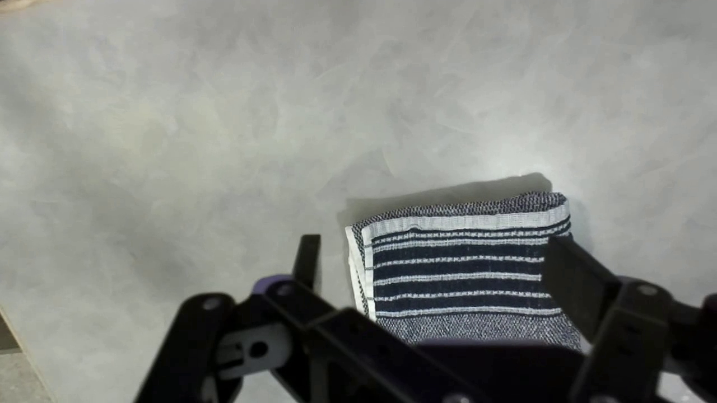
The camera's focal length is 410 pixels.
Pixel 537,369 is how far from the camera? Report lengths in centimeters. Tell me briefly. In this image, the depth of pixel 537,369 is roughly 8.7 centimeters.
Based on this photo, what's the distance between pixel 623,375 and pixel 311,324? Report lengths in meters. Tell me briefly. The segment joining pixel 623,375 and pixel 311,324 has a length of 0.062 meters.
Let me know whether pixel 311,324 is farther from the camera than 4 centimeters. Yes
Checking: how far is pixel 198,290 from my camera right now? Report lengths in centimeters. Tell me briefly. Measured from the camera, pixel 198,290 is 47.5 centimeters away.
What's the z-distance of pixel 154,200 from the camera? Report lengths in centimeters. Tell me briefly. Pixel 154,200 is at a depth of 43.6 centimeters.
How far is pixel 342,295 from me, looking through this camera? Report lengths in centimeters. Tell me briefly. In camera coordinates, pixel 342,295 has a depth of 46.3 centimeters.
